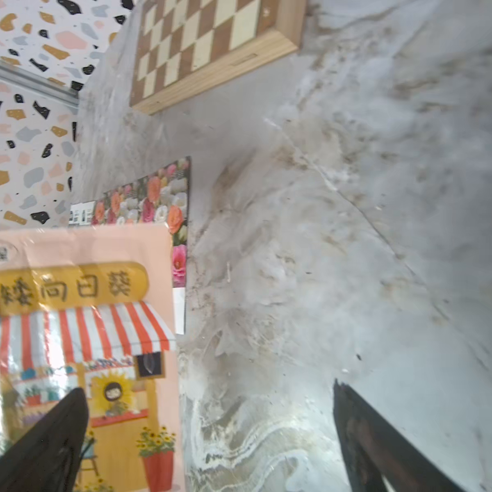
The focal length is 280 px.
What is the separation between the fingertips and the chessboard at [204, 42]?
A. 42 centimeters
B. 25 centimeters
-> B. 25 centimeters
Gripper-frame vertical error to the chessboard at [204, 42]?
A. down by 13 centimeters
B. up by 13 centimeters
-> B. up by 13 centimeters
